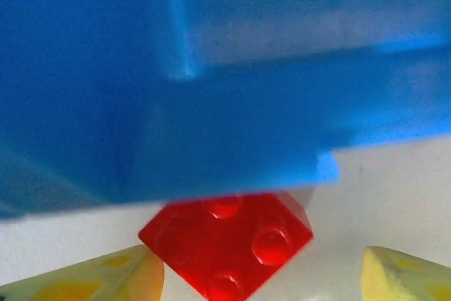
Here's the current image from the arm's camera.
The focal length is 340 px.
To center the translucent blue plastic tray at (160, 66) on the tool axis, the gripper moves 2.8 centimetres to the left and 4.9 centimetres up.
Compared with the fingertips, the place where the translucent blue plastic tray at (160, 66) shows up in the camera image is higher.
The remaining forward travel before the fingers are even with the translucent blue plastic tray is 2.3 centimetres.
